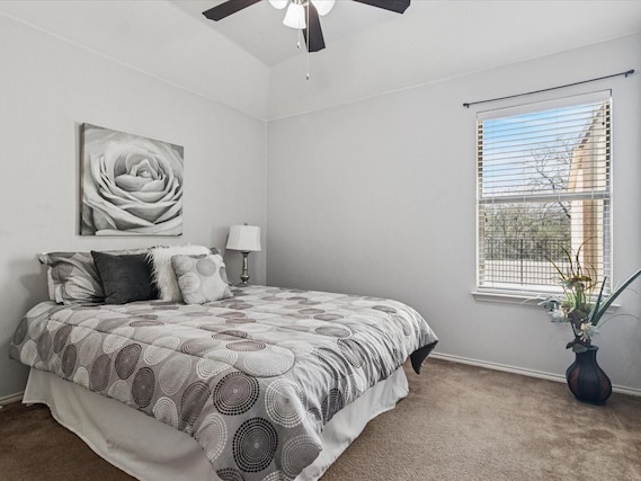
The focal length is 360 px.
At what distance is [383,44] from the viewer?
3.22m

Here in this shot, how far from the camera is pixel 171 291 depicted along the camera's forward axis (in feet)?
8.77

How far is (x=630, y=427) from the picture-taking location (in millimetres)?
2092

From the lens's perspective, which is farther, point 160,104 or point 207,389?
point 160,104

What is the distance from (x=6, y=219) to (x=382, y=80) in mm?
3193

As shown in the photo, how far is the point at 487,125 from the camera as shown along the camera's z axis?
3169mm

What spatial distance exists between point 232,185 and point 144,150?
1.04 metres

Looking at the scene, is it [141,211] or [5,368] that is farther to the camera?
[141,211]

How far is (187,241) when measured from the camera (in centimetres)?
352

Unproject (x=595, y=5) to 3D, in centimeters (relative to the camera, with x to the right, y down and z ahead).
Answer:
(190, -162, 249)

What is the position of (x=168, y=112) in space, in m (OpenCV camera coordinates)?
(-1.39, -1.17, 3.35)

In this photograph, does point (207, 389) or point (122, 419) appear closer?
point (207, 389)

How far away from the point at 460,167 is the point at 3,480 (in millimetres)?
3545

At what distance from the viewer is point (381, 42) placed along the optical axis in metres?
3.22

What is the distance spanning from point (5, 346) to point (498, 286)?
369 centimetres

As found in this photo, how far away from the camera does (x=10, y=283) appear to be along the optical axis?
244 centimetres

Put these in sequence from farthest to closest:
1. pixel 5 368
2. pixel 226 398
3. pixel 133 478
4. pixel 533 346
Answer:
pixel 533 346, pixel 5 368, pixel 133 478, pixel 226 398

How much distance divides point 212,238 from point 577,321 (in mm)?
3217

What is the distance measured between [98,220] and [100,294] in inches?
25.8

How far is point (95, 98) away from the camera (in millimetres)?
2834

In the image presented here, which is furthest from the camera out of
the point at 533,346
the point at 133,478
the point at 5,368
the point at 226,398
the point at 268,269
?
the point at 268,269

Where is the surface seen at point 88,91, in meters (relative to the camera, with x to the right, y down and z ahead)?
(-1.76, -1.13, 2.79)

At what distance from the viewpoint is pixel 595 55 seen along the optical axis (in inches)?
106
